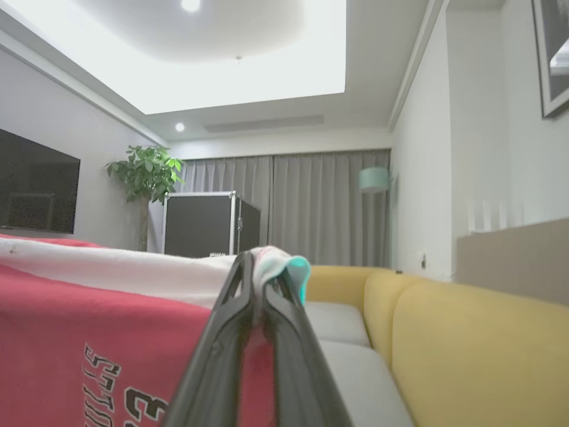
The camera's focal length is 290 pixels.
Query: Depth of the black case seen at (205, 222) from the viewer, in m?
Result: It's 2.628 metres away.
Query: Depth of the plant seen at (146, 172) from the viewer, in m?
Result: It's 3.056 metres away.
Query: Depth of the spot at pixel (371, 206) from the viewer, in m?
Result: It's 3.599 metres away.
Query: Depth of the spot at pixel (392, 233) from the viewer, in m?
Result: It's 3.389 metres away.
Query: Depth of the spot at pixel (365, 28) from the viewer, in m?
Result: It's 2.218 metres away.
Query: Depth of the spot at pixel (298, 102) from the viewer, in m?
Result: It's 3.257 metres away.
